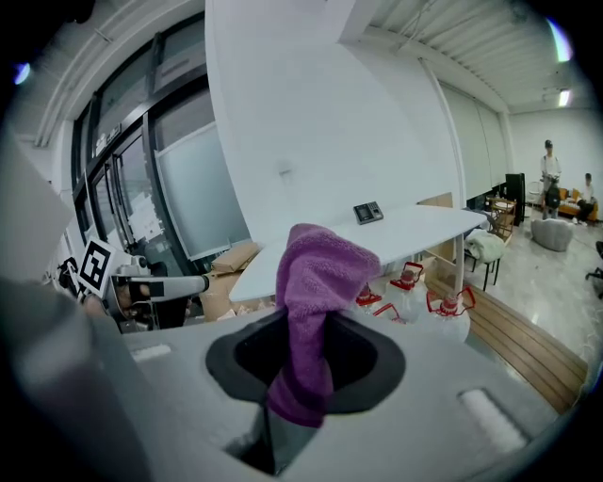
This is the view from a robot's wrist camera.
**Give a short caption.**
Gripper holding a purple cloth

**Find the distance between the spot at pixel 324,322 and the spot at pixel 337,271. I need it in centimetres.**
The distance from the spot at pixel 324,322 to the spot at pixel 337,271 is 4 centimetres.

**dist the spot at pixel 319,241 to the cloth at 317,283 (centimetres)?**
From the spot at pixel 319,241 to the cloth at 317,283 it is 3 centimetres.

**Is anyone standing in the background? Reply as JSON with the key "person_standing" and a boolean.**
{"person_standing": true}

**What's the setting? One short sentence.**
It is a bright indoor room with white walls, a white table and large dark-framed glass doors.

